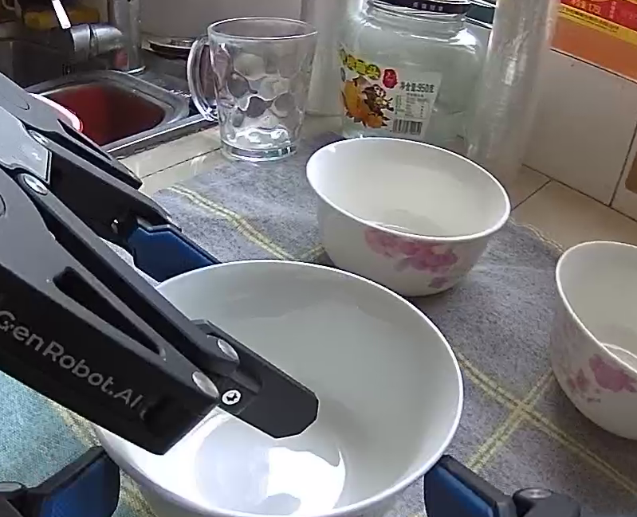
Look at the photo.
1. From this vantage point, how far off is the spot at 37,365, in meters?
0.092 meters
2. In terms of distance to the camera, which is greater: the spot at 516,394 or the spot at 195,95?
the spot at 195,95
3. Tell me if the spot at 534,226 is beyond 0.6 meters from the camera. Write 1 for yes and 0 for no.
0
